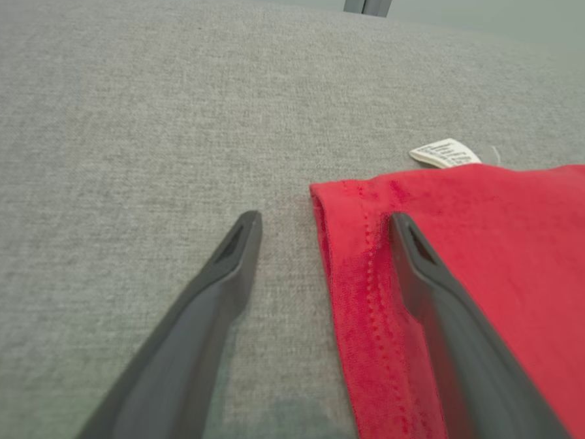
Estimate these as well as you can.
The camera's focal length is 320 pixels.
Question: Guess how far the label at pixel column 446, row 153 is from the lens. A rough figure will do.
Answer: 13 cm.

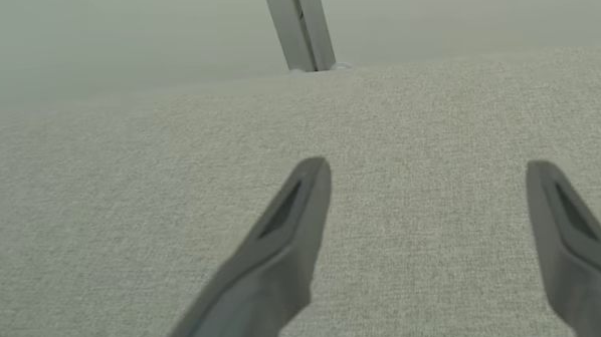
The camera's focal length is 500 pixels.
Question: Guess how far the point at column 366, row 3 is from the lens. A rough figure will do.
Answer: 69 cm.

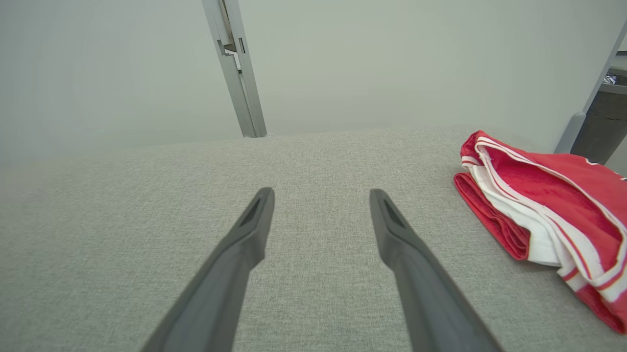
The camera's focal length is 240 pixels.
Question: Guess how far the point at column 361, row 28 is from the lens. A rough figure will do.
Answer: 57 cm.

